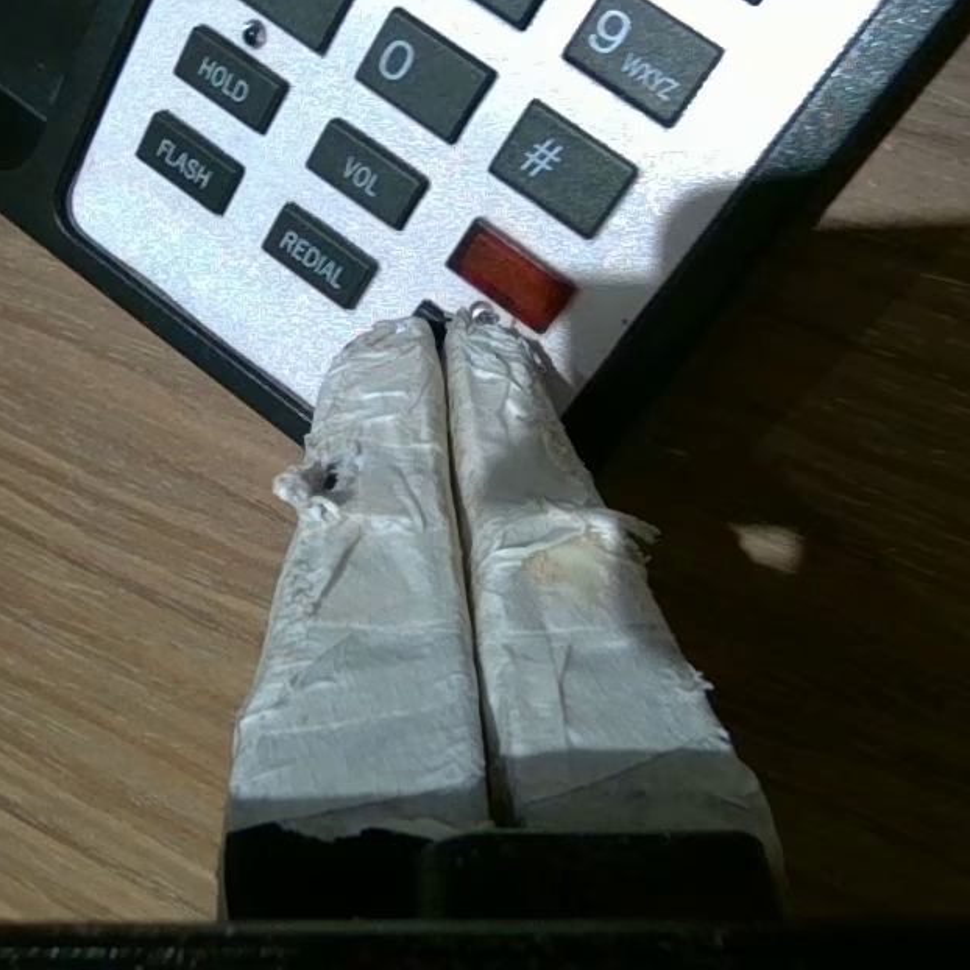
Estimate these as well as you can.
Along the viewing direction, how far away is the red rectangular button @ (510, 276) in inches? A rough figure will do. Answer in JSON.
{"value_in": 5}

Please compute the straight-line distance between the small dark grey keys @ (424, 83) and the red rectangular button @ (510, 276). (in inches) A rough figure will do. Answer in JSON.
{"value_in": 1}

